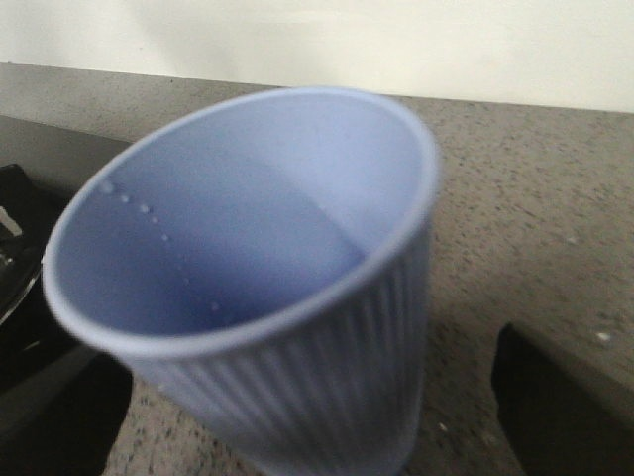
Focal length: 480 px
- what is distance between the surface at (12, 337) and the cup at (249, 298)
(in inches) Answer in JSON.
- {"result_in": 6.3}
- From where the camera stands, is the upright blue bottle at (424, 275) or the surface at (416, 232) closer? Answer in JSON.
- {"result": null}
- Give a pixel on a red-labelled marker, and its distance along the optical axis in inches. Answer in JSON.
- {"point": null, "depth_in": null}
